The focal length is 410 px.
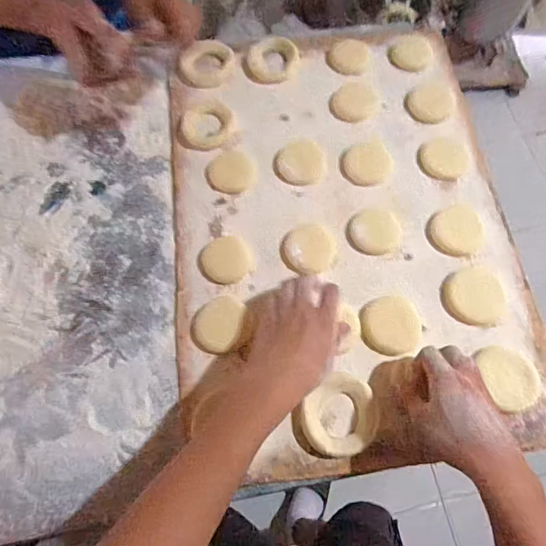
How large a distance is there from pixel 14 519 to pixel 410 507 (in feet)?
2.828

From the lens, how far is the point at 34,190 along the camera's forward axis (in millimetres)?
533

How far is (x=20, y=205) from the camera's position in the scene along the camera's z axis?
1.715 ft

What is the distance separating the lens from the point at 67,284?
49.0 cm

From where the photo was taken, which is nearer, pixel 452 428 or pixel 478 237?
pixel 452 428

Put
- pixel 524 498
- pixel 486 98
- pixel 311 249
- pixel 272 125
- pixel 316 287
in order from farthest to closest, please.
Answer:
pixel 486 98, pixel 272 125, pixel 311 249, pixel 316 287, pixel 524 498

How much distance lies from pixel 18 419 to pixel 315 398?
12.62 inches

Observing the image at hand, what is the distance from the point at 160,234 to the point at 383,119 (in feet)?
1.127

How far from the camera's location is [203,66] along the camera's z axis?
590 mm

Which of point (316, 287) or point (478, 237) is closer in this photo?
point (316, 287)

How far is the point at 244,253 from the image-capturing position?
502 millimetres

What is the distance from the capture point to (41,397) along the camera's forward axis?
1.459 feet

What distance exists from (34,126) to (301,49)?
1.311 ft

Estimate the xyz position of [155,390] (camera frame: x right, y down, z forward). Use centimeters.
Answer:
(-13.1, 13.1, 44.9)

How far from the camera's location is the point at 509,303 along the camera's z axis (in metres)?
0.475

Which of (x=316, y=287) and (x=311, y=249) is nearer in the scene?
(x=316, y=287)

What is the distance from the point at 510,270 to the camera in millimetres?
487

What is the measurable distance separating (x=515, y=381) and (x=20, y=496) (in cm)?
53.0

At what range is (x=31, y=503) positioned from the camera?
1.338 feet

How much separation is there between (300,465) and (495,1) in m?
1.711

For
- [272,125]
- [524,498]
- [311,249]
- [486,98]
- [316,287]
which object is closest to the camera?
[524,498]

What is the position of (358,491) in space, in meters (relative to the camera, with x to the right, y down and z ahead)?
(0.215, 0.550, 1.020)

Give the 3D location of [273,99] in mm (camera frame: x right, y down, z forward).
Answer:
(1, -244, 571)
